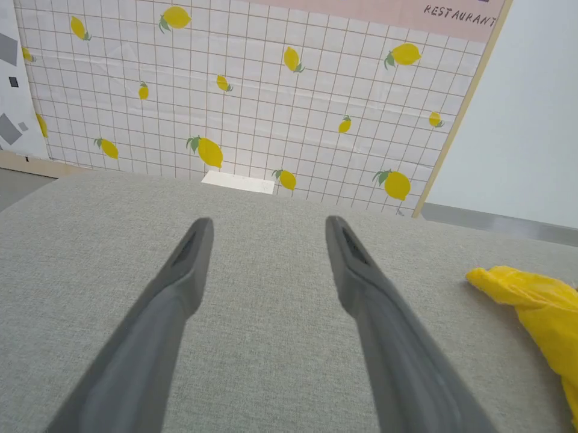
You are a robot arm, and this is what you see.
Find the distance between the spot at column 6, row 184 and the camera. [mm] 914
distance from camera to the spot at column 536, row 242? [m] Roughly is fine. 0.46
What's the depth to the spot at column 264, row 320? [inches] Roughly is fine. 9
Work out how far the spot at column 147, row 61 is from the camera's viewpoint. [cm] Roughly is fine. 78
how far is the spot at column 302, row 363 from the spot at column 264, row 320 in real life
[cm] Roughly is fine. 4
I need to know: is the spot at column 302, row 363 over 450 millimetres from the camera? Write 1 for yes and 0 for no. 0
